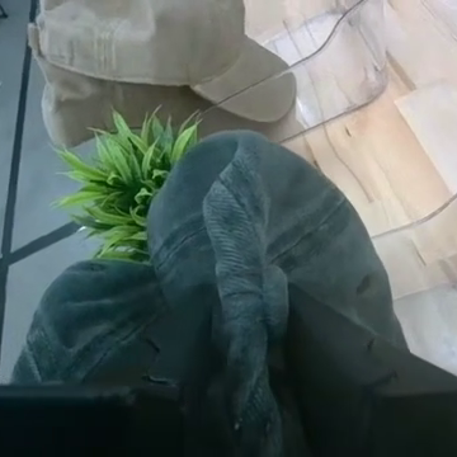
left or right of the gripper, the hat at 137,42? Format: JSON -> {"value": "left"}
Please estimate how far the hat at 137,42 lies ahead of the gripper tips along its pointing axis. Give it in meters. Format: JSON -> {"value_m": 0.202}
